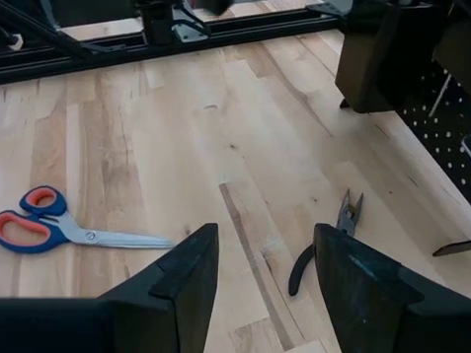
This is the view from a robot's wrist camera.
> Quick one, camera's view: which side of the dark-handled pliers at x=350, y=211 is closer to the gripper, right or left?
left
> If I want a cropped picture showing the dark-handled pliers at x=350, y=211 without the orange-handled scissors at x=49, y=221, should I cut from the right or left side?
left
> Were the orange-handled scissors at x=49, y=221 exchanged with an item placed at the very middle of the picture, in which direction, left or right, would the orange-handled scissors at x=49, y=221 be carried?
right
